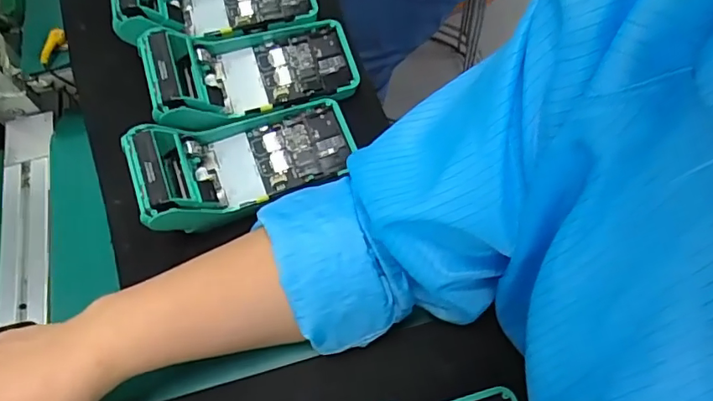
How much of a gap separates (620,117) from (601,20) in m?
0.039

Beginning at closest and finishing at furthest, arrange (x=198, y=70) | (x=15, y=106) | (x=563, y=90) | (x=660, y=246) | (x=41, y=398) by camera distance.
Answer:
(x=660, y=246)
(x=563, y=90)
(x=41, y=398)
(x=198, y=70)
(x=15, y=106)

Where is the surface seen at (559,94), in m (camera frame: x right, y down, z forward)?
(0.089, -0.046, 0.223)

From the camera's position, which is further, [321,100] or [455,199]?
[321,100]

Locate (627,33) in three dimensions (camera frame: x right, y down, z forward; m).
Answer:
(0.103, -0.063, 0.194)

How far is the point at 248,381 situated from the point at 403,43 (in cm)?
60.8

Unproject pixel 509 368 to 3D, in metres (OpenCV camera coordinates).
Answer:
(0.103, 0.114, 0.345)

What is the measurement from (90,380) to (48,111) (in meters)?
0.295

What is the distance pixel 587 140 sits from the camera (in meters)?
0.211

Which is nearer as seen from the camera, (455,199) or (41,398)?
(455,199)

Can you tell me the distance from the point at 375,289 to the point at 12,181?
1.191ft

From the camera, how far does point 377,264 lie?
33.5 cm

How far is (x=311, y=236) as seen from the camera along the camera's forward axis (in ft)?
1.058

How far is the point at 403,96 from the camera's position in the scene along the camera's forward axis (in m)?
1.340

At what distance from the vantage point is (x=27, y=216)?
44.4 centimetres

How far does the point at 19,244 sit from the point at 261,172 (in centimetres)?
22.2

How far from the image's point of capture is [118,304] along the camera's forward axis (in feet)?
1.062

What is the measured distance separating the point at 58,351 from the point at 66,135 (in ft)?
0.811

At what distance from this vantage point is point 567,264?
238 mm

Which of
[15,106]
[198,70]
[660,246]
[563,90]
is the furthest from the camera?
[15,106]

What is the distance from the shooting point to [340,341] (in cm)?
33.7

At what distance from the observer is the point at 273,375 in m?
0.364

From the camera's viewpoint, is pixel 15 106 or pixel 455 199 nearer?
pixel 455 199
